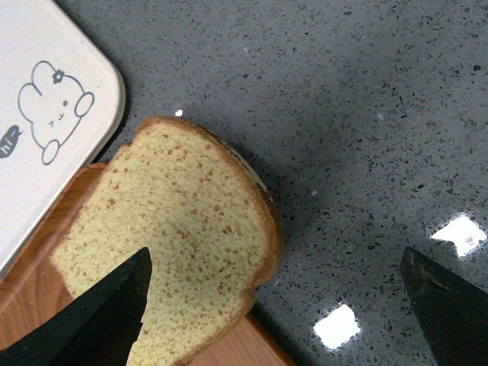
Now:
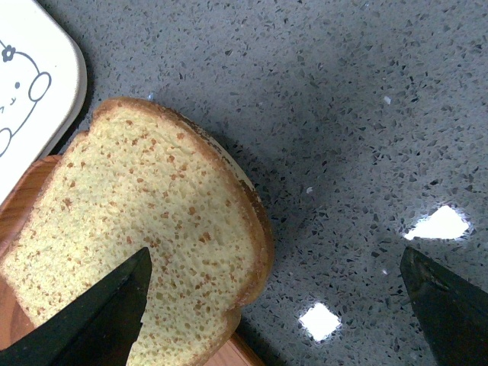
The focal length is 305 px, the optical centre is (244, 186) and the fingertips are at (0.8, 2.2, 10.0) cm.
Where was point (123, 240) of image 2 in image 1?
[158, 232]
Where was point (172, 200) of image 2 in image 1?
[200, 200]
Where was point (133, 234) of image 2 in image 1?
[167, 227]
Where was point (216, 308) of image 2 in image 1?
[236, 288]
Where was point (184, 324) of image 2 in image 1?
[209, 302]
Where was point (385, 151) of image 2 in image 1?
[379, 159]
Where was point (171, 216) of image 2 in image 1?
[200, 212]
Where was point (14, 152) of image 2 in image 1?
[62, 160]
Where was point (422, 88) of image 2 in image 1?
[409, 106]
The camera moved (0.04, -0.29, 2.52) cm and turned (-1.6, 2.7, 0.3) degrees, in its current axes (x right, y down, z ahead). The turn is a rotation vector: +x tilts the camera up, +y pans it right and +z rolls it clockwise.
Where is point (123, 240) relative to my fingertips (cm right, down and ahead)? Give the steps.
Match in image 1: (158, 232)
Lens distortion: small
Corrected for the turn = (158, 232) rotated by (1.6, -2.7, -0.3) degrees = (143, 224)
Disparity in x = 143 - 123 = 20 px
Pixels from centre = 143 - 244 = -101 px
Depth = (focal length * move right - pixels from centre * move ahead) / disparity = (305 * 0.04 - (-101) * 2.52) / 20 = (12.2 - (-254.52)) / 20 = 266.72 / 20 = 13.3 cm
Right of the camera = (x - centre x) * depth / focal length = (123 - 244) * 13.3 / 305 = -5.3 cm
Down from the camera = (y - centre y) * depth / focal length = (240 - 186) * 13.3 / 305 = 2.4 cm
From the fingertips = (right, down, depth) - fingertips = (-5.3, 2.4, 13.3) - (0.8, 2.2, 10.0) = (-6.1, 0.2, 3.3) cm
Would closing now pinch that exact spot? no
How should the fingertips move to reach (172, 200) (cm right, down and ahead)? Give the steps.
Match in image 1: (200, 200)
Lens distortion: small
Corrected for the turn = (200, 200) rotated by (1.6, -2.7, -0.3) degrees = (185, 192)
Disparity in x = 185 - 172 = 13 px
Pixels from centre = 185 - 244 = -59 px
Depth = (focal length * move right - pixels from centre * move ahead) / disparity = (305 * 0.04 - (-59) * 2.52) / 13 = (12.2 - (-148.68)) / 13 = 160.88 / 13 = 12.4 cm
Right of the camera = (x - centre x) * depth / focal length = (172 - 244) * 12.4 / 305 = -2.9 cm
Down from the camera = (y - centre y) * depth / focal length = (200 - 186) * 12.4 / 305 = 0.6 cm
From the fingertips = (right, down, depth) - fingertips = (-2.9, 0.6, 12.4) - (0.8, 2.2, 10.0) = (-3.7, -1.6, 2.4) cm
Would closing now pinch that exact spot? no
